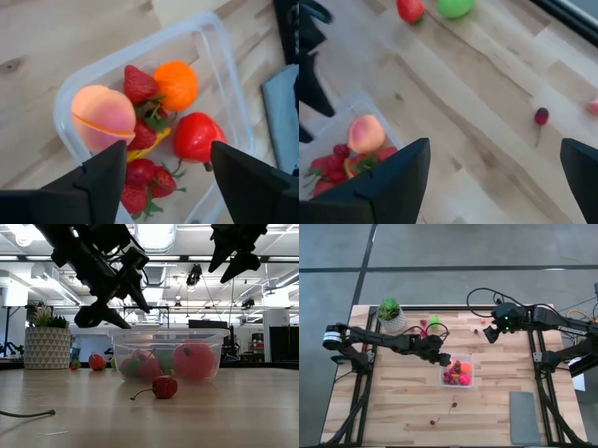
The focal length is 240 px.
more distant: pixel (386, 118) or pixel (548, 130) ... Pixel (386, 118).
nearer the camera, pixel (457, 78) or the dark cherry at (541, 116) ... The dark cherry at (541, 116).
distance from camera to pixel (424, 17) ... 44 cm.
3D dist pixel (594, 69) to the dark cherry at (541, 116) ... 11 cm.
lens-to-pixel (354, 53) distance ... 45 cm.
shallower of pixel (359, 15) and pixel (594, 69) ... Pixel (594, 69).
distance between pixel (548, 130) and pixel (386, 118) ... 25 cm.
